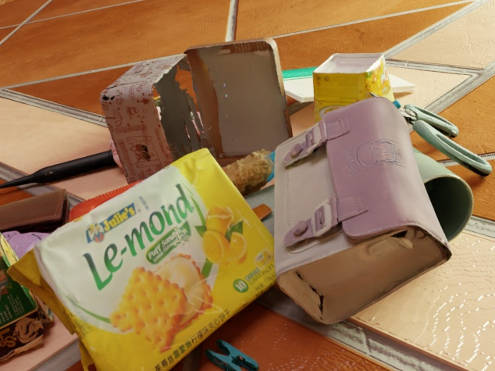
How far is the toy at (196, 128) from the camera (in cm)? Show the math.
Edge pixels: (110, 150), (199, 113)
Real size ≈ 14.6 cm
Size in the image = √((199 − 110)² + (150 − 113)²) = 96 px
Focal length ≈ 720 px
Distance from the camera = focal length × real size ÷ size in the image = 720 × 14.6 ÷ 96 = 109.5 cm
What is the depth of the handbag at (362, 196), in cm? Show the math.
Edge pixels: (314, 124), (377, 301)
Real size ≈ 18.1 cm
Size in the image = √((377 − 314)² + (301 − 124)²) = 188 px
Distance from the camera = focal length × real size ÷ size in the image = 720 × 18.1 ÷ 188 = 69.3 cm
